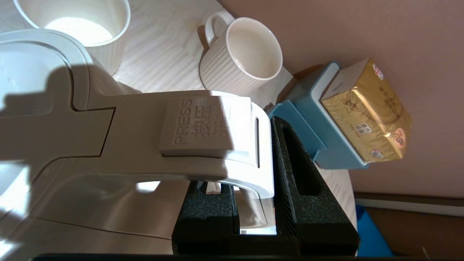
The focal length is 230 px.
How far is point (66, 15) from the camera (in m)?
0.281
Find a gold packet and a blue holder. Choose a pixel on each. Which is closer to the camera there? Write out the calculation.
Gold packet: pixel (364, 108), depth ≈ 33.1 cm
Blue holder: pixel (331, 150), depth ≈ 41.3 cm
Comparison: 33.1 < 41.3
Answer: gold packet
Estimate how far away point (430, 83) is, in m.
0.366
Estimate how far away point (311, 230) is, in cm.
6.7
